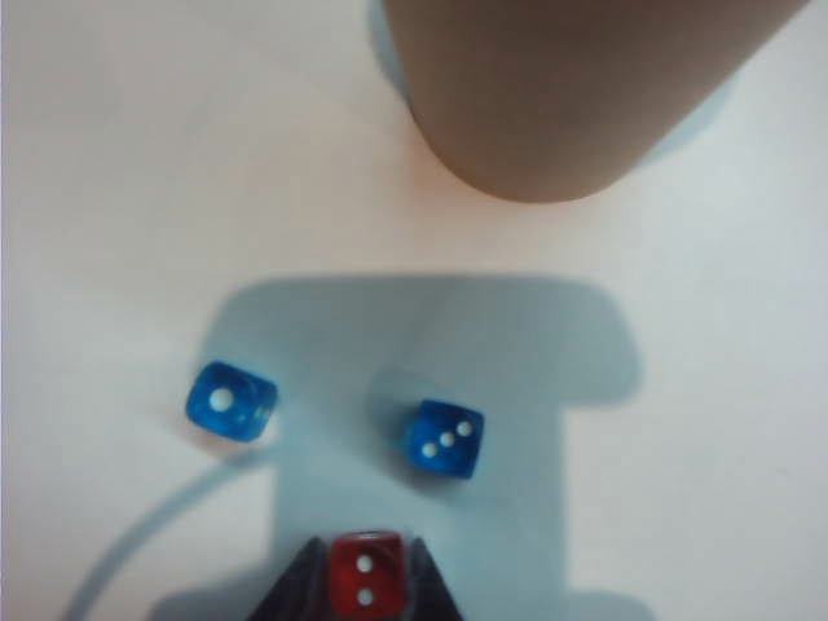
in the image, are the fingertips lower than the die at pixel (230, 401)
Yes
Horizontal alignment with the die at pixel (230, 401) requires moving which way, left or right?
Left
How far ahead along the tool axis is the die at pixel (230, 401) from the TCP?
Approx. 16 millimeters
